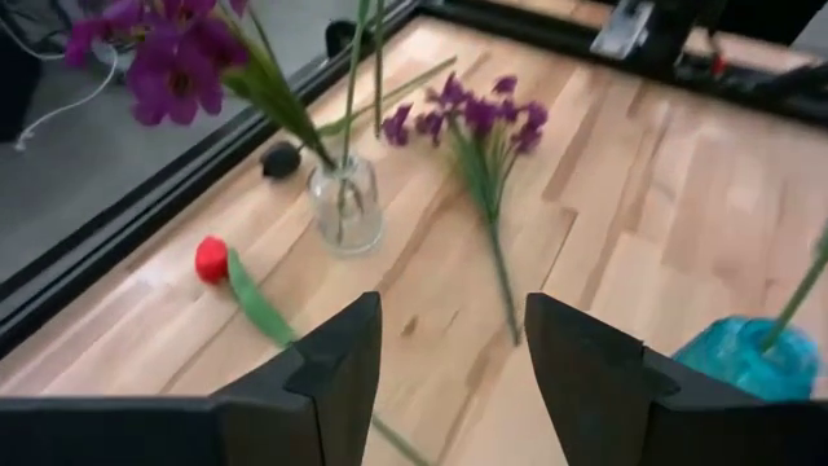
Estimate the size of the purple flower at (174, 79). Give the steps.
Physical size ≈ 3.4 cm
Opposite edges: (173, 42), (176, 122)
Apparent size = √((176 − 173)² + (122 − 42)²) = 80 px
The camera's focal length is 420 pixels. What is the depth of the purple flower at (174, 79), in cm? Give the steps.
Depth = focal length × physical size / apparent size = 420 × 3.4 / 80 = 17.9 cm
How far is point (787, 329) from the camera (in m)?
0.216
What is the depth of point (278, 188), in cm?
46.0
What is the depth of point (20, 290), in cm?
36.6
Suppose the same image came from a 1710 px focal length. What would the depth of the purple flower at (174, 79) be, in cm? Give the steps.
Depth = focal length × physical size / apparent size = 1710 × 3.4 / 80 = 72.7 cm
